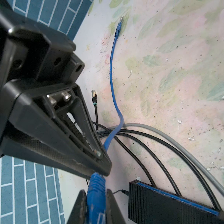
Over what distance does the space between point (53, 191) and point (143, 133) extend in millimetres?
492

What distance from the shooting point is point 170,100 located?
0.254m

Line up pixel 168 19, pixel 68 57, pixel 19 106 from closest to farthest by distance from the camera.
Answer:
pixel 19 106 < pixel 68 57 < pixel 168 19

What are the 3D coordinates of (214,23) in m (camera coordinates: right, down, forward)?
(0.153, -0.125, 0.229)

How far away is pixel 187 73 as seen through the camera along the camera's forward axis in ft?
0.795

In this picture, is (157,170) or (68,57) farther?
(157,170)

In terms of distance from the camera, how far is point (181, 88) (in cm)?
24.6

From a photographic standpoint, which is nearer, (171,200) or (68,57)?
(68,57)

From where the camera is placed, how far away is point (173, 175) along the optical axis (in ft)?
0.770

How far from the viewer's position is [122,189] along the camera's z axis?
0.904ft

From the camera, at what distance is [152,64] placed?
11.33 inches

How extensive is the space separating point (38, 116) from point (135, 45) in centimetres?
31.0

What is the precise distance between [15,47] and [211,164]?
0.872ft

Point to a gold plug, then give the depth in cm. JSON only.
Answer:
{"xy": [94, 95], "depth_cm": 39.0}

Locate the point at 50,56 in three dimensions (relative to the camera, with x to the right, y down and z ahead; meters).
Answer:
(-0.043, -0.035, 0.084)

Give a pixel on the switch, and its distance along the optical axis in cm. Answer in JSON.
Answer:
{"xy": [172, 201], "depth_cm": 20.3}

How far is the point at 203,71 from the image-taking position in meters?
0.229

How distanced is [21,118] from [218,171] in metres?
0.257

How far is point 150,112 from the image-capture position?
0.911ft

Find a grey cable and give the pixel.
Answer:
(172, 139)
